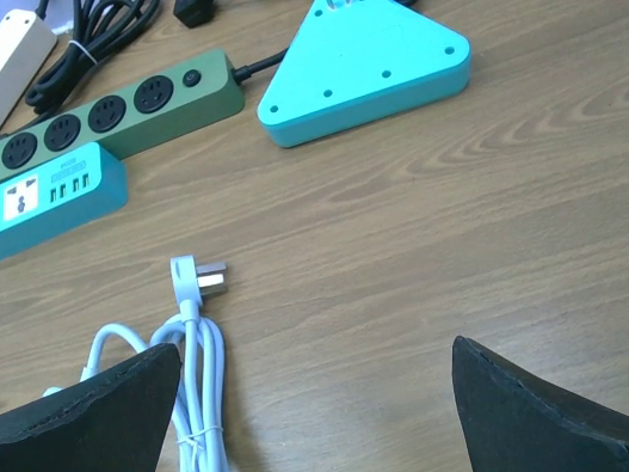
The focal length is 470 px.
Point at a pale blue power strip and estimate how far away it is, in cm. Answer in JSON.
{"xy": [80, 185], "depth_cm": 37.1}
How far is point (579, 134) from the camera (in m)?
0.303
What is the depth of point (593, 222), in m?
0.282
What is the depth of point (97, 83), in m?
0.454
